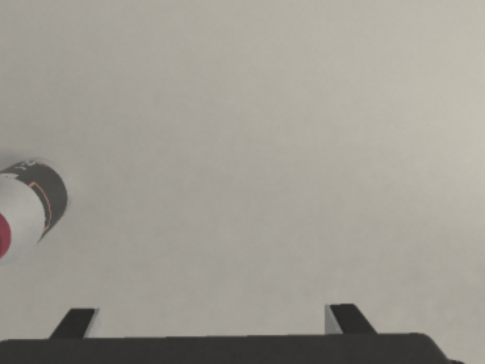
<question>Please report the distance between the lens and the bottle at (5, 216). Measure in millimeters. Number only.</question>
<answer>286</answer>
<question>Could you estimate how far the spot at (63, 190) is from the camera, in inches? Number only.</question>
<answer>14.1</answer>
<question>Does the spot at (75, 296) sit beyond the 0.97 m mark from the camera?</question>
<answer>No.</answer>
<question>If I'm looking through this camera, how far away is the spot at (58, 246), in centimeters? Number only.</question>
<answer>38.6</answer>
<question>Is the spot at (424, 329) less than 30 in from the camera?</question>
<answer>Yes.</answer>
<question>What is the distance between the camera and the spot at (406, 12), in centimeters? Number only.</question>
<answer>36.8</answer>
